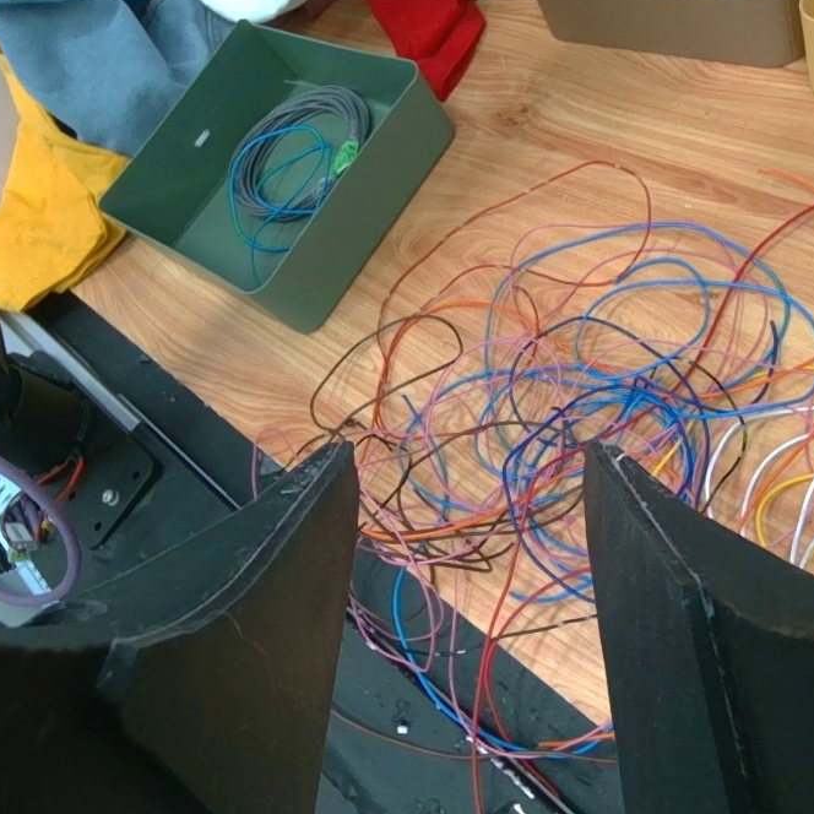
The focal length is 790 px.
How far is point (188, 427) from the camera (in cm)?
53.9
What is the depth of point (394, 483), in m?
0.443
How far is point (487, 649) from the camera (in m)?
0.361
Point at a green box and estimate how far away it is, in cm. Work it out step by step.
Location: (166, 197)
Edges: (206, 270), (359, 51)
Apparent size = sqrt((359 - 206)^2 + (270 - 51)^2) = 267 px
Real size: about 19.7 cm
Depth = focal length * real size / apparent size = 790 * 19.7 / 267 = 58.3 cm
